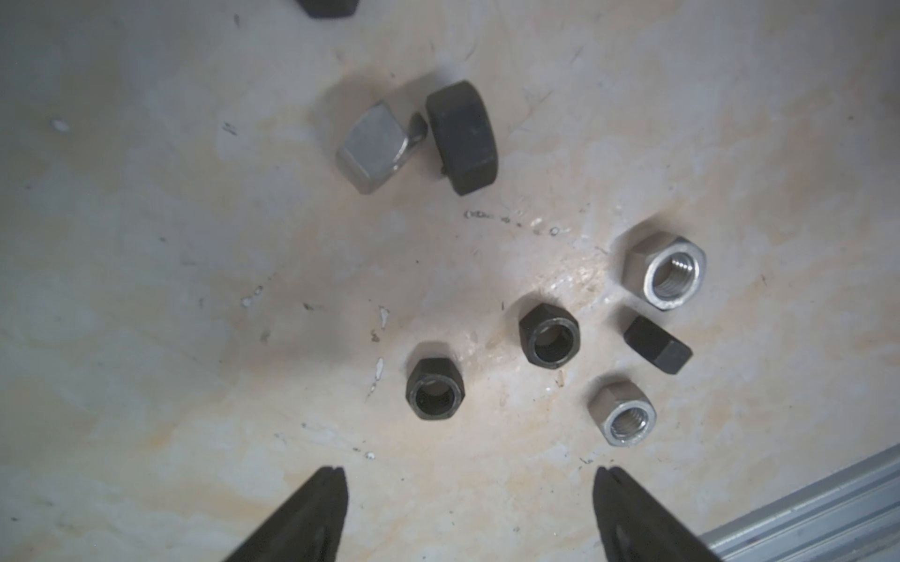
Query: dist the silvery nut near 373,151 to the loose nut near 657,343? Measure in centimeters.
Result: Around 11.2 cm.
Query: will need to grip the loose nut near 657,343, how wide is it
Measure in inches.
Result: Probably around 0.5 in.
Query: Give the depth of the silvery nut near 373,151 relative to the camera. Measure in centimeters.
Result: About 7.8 cm from the camera.
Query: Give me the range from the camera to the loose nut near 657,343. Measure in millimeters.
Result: About 115 mm from the camera.
